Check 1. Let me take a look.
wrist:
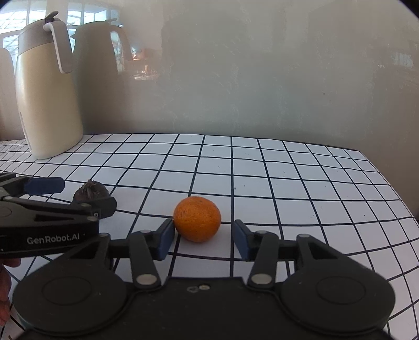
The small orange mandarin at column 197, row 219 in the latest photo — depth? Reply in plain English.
Its depth is about 0.134 m.
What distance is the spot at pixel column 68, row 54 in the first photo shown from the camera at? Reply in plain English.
Close to 0.215 m.
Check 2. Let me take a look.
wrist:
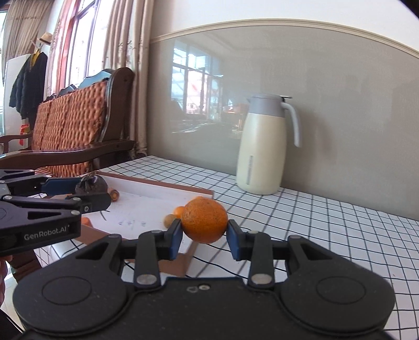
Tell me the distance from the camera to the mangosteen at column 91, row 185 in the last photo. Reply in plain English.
Looks like 0.179 m.
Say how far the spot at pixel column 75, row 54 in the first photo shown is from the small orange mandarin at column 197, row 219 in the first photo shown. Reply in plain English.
0.458 m
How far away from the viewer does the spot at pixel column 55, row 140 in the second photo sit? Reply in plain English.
The spot at pixel column 55, row 140 in the second photo sits about 1.012 m away.
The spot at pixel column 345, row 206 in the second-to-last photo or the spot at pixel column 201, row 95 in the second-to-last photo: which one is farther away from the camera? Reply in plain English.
The spot at pixel column 201, row 95 in the second-to-last photo, I'd say.
